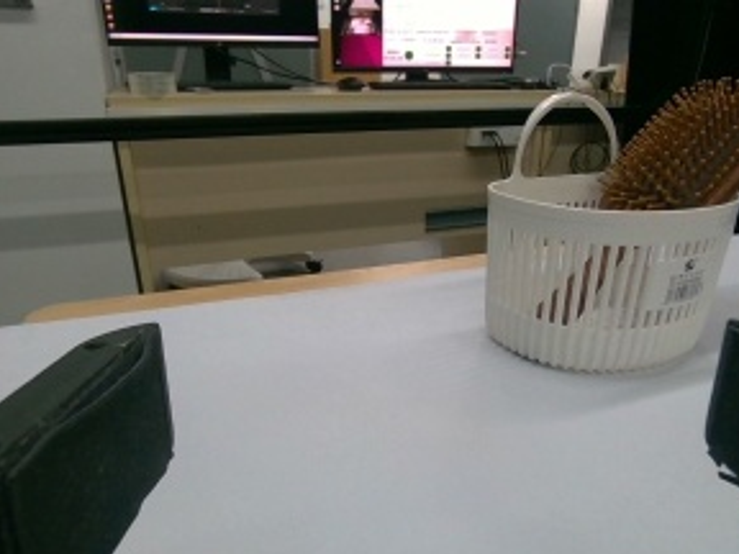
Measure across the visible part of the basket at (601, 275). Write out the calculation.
Actual span ≈ 14.3 cm
Edge pixels: (488, 204), (717, 280)
Span in pixels = √((717 − 488)² + (280 − 204)²) = 241 px
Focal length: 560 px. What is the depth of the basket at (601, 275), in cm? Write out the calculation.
Depth = focal length × actual span / span in pixels = 560 × 14.3 / 241 = 33.2 cm
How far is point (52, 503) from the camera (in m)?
0.06
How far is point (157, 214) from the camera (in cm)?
137.9
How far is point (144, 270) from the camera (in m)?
1.40
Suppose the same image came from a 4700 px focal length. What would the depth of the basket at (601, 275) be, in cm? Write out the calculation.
Depth = focal length × actual span / span in pixels = 4700 × 14.3 / 241 = 278.9 cm
